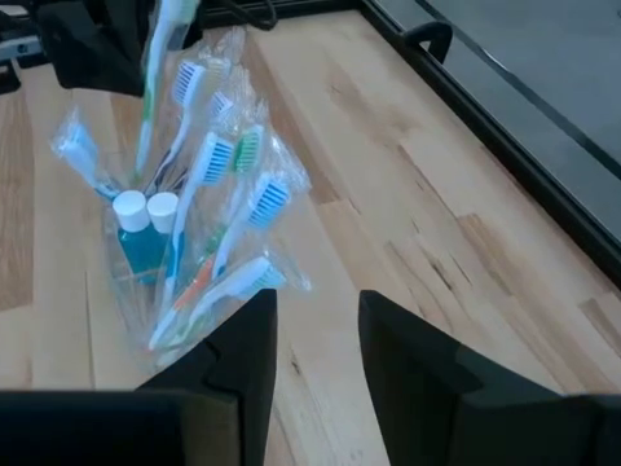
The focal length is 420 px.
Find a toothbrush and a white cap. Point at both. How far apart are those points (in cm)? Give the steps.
Toothbrush: pixel (256, 214), depth ≈ 20.0 cm
White cap: pixel (130, 201), depth ≈ 28.8 cm
Difference across the image ≈ 9.3 cm
Depth difference = 28.8 - 20.0 = 8.8 cm
Straight-line distance = √(difference across the image² + depth difference²) = √(9.3² + 8.8²) = 12.8 cm
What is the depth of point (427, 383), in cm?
6.5
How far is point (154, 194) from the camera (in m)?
0.314
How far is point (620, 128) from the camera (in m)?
1.982
